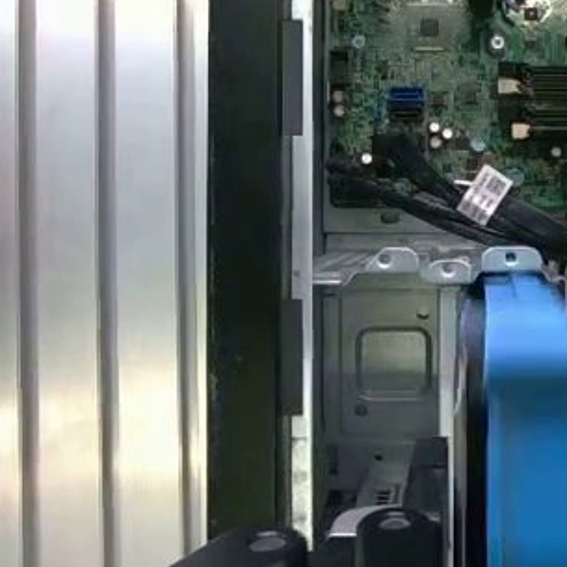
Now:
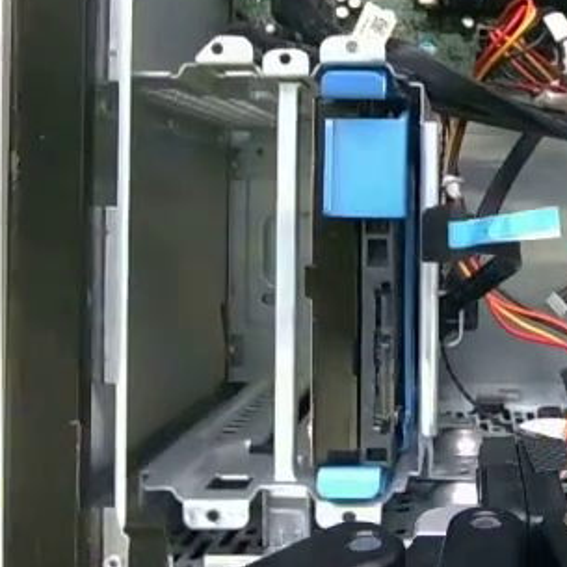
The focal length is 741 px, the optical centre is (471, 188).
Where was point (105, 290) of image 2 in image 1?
[292, 492]
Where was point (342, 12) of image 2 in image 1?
[435, 142]
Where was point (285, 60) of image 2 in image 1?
[448, 269]
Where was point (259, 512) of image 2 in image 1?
out of view
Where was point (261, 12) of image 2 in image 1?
[354, 139]
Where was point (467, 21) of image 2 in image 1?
[555, 151]
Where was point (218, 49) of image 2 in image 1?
[385, 259]
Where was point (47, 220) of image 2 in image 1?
[244, 434]
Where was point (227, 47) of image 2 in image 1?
[394, 258]
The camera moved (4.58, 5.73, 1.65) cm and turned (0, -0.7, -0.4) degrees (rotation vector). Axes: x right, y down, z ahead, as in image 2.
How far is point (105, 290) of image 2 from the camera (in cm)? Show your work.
Match in image 1: (292, 492)
Lens distortion: small
Without the rotation = (292, 492) rotated by (0, 0.7, 0.4) degrees = (299, 490)
Parallax in y = 490 - 290 = 200 px
Pixels from centre = 490 - 188 = 302 px
Depth = (focal length * move down - pixels from centre * move ahead) / parallax = (741 * 5.73 - 302 * 1.65) / 200 = (4245.93 - 498.3) / 200 = 3747.63 / 200 = 18.7 cm
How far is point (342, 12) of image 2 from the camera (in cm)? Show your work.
Match in image 1: (435, 142)
Lens distortion: small
Without the rotation = (435, 142) rotated by (0, 0.7, 0.4) degrees = (444, 142)
Parallax in y = 142 - 12 = 130 px
Pixels from centre = 142 - 188 = -46 px
Depth = (focal length * move down - pixels from centre * move ahead) / parallax = (741 * 5.73 - (-46) * 1.65) / 130 = (4245.93 - (-75.9)) / 130 = 4321.83 / 130 = 33.2 cm
